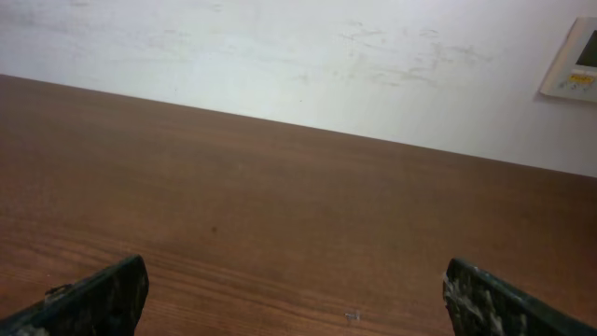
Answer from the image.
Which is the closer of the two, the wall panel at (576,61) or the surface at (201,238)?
The closer one is the surface at (201,238).
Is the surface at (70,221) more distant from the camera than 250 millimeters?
Yes
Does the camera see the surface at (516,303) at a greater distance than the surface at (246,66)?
No
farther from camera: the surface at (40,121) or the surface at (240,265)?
The surface at (40,121) sits farther back.
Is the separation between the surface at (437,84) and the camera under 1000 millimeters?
Yes
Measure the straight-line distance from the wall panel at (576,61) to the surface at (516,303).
Roughly 630 millimeters in a straight line.
